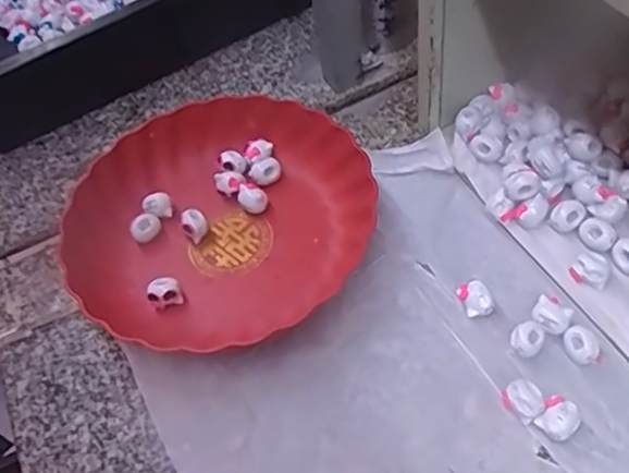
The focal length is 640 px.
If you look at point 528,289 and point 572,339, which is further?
point 528,289

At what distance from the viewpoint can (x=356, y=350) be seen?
0.467 m

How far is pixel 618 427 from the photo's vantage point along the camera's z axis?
0.412 m

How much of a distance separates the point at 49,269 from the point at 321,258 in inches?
9.31

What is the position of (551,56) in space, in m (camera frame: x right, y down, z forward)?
(0.205, -0.156, 0.556)

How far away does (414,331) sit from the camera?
473mm

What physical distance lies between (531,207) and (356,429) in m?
0.209

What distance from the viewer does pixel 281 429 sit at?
17.41 inches

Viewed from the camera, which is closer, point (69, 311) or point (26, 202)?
point (69, 311)

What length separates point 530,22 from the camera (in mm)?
526

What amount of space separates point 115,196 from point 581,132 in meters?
0.384

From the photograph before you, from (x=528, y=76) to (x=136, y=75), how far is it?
1.264 ft

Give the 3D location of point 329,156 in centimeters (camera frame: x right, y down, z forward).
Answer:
(1.3, -6.8, 54.8)

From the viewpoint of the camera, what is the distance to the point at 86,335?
0.507 metres

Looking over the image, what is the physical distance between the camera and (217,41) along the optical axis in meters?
0.683

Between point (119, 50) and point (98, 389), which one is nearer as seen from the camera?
point (98, 389)

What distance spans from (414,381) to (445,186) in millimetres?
178

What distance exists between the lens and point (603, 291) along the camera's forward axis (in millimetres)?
453

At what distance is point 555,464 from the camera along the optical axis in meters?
0.402

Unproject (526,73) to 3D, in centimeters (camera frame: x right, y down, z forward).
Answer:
(18.6, -14.3, 56.3)

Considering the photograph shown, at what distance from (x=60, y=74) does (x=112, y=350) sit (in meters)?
0.287

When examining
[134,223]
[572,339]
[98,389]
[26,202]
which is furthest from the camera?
[26,202]

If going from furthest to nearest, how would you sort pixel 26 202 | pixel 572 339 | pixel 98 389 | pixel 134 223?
pixel 26 202 > pixel 134 223 > pixel 98 389 > pixel 572 339
